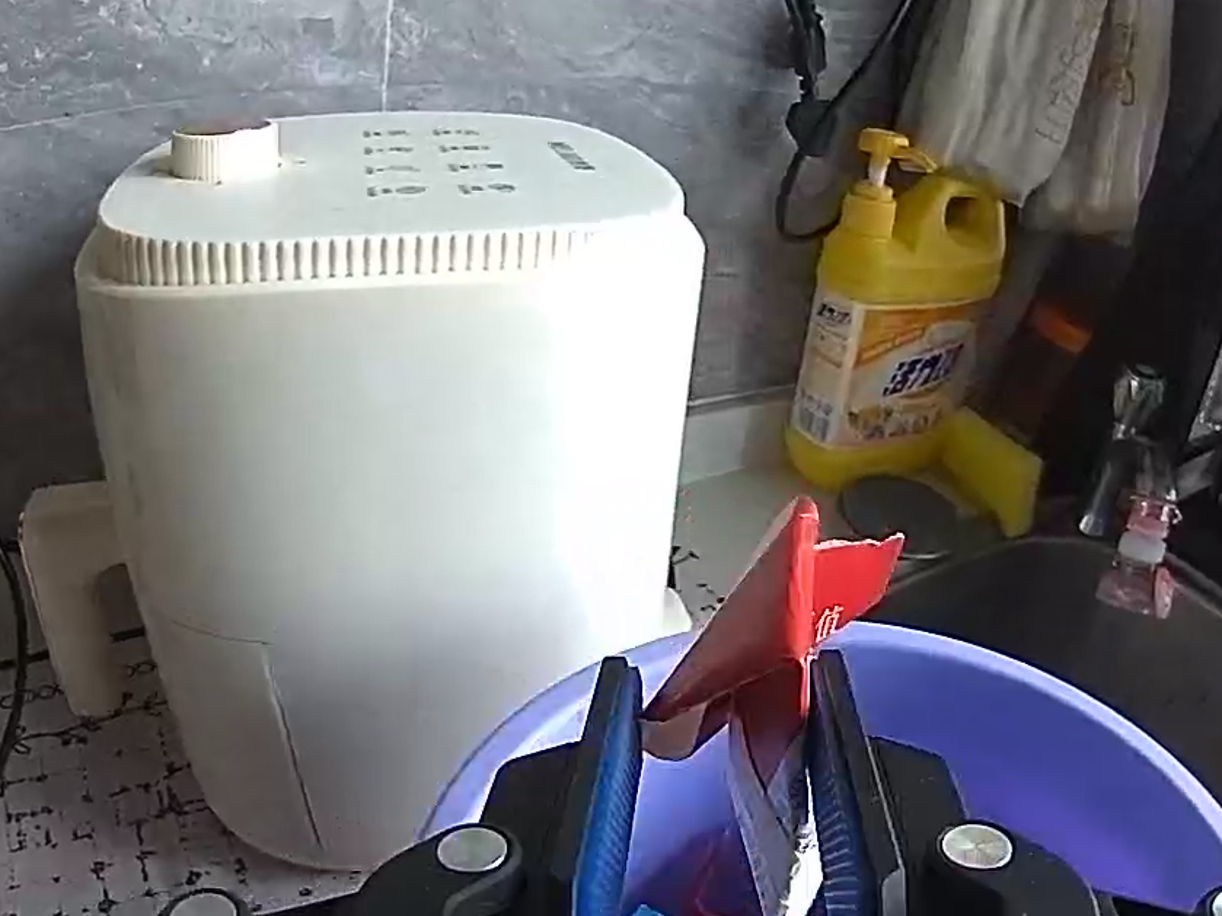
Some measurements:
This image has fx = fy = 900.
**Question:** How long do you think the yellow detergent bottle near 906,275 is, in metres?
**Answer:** I make the yellow detergent bottle near 906,275 about 0.218 m.

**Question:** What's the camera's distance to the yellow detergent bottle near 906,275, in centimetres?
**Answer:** Roughly 54.6 cm.

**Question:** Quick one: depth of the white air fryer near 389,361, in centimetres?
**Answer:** Roughly 21.3 cm.

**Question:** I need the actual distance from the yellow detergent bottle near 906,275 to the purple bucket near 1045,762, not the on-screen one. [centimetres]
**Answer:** Roughly 37.6 cm.

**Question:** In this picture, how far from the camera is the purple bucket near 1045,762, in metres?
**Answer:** 0.228 m from the camera.

